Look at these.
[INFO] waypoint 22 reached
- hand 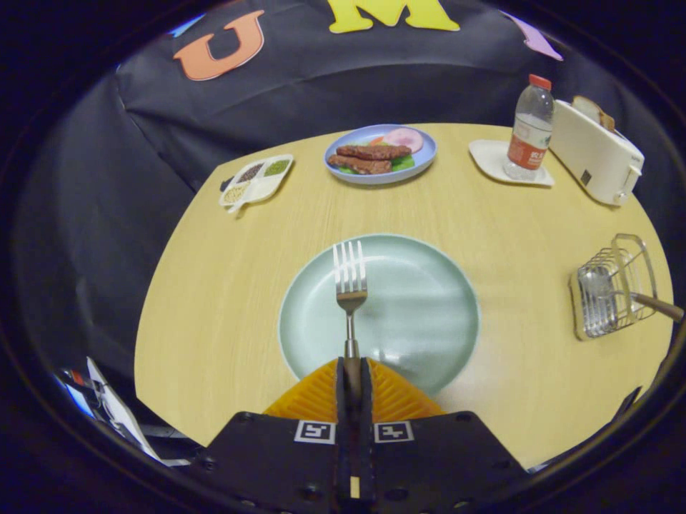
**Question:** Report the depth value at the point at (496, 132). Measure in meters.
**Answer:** About 0.372m.

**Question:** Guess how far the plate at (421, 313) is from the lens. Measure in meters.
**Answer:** About 0.227m.

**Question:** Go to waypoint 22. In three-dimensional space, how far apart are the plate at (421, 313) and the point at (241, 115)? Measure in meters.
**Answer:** About 0.770m.

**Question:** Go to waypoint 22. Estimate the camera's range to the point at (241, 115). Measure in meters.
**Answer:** About 0.529m.

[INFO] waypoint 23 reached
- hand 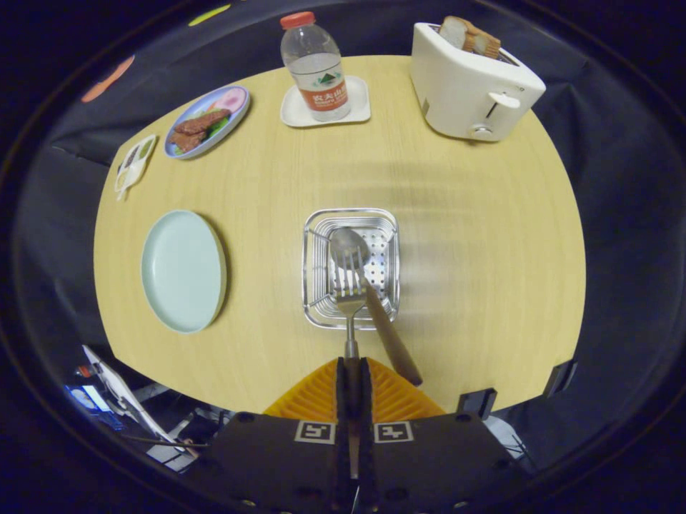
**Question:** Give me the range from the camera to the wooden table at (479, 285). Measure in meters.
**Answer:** About 0.265m.

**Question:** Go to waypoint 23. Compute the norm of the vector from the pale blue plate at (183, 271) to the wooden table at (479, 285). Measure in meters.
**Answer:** About 0.448m.

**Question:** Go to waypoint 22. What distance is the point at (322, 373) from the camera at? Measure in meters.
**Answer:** About 0.119m.

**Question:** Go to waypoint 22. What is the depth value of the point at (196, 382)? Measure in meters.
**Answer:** About 0.248m.

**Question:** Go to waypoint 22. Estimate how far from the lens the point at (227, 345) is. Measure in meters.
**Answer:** About 0.271m.

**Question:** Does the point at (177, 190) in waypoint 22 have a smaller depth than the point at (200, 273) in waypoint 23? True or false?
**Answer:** False.

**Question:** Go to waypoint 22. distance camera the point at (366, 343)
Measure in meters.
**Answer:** About 0.226m.

